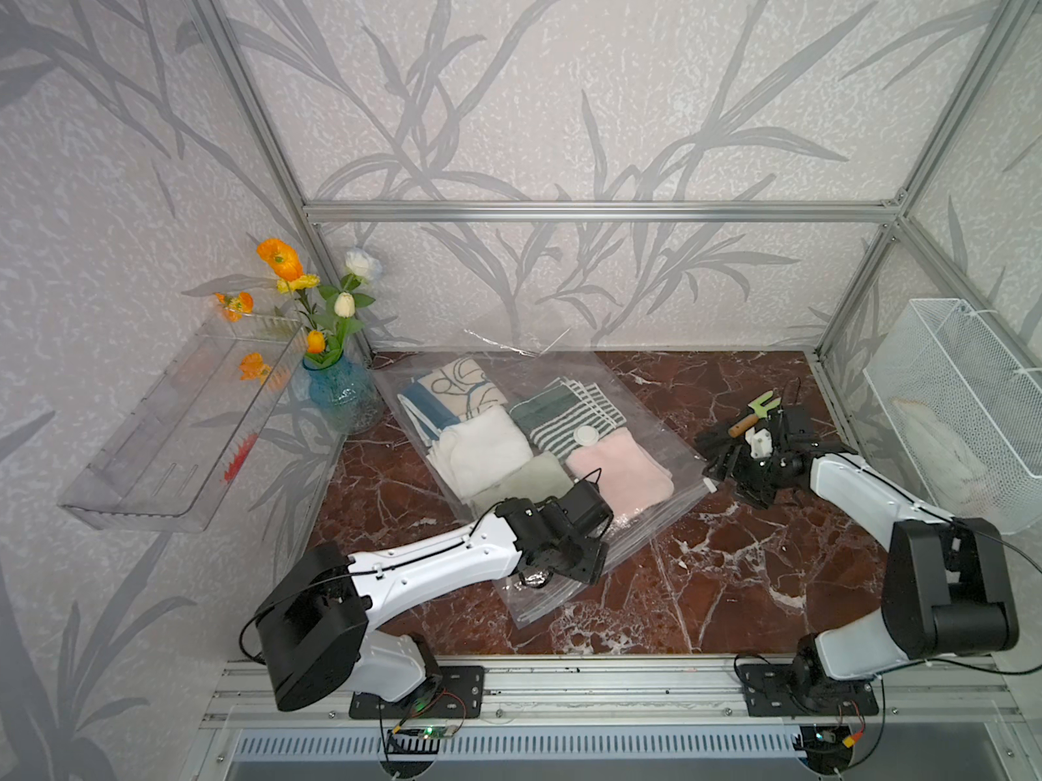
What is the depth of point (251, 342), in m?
0.83
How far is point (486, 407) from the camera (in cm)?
106.9
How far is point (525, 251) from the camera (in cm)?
106.0
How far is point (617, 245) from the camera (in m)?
1.05
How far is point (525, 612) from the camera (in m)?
0.80
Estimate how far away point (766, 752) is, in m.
0.71
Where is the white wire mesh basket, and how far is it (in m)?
(1019, 461), 0.596 m
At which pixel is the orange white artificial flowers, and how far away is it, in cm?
(338, 304), 90.2 cm
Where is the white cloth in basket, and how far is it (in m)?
(958, 477), 0.746 m
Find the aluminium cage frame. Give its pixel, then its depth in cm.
(889, 208), 95.2 cm
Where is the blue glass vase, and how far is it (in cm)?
(344, 397), 99.1 cm
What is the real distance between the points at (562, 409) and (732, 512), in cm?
41.4
